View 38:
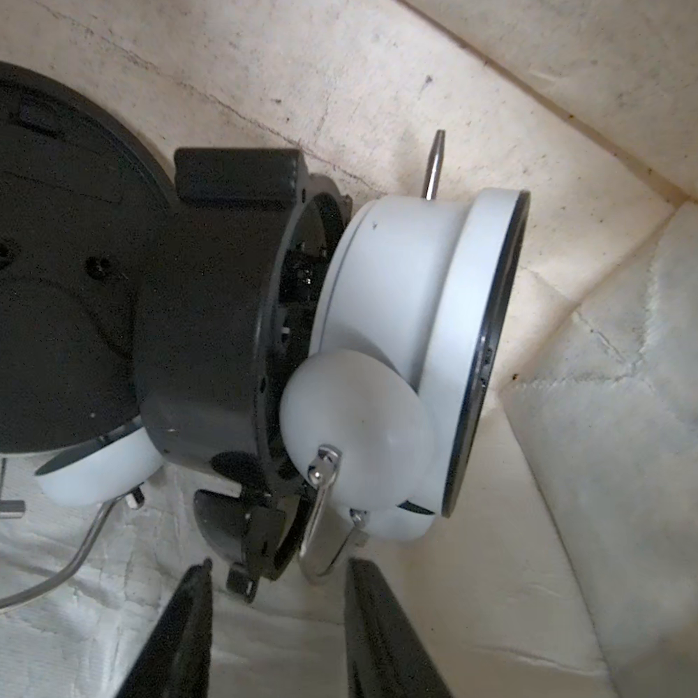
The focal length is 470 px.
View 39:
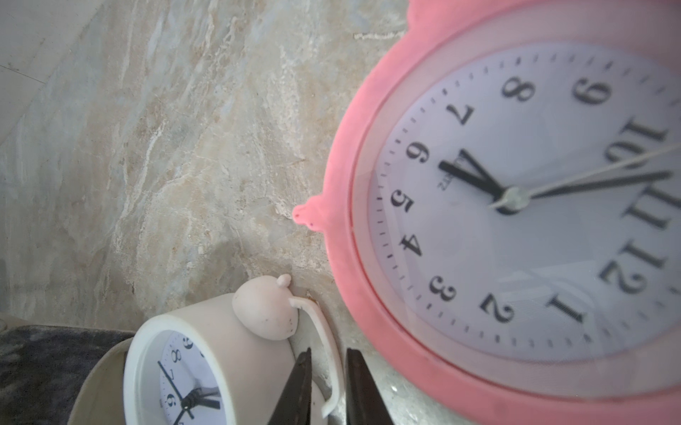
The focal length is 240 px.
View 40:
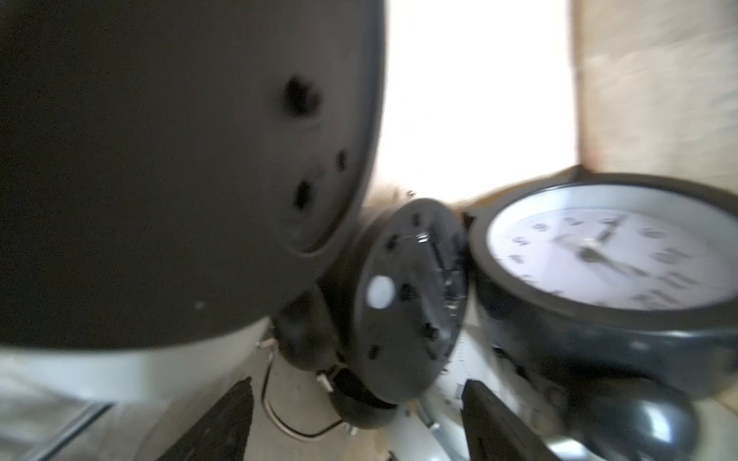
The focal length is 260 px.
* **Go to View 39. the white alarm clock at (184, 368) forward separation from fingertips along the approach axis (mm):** 17
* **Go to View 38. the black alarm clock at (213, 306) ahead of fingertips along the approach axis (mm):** 51
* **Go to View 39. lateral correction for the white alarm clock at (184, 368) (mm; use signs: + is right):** -77
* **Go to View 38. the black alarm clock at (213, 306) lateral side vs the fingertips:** left
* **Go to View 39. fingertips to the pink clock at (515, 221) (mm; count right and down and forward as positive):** (53, -57, 0)
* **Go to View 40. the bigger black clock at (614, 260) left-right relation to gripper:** right
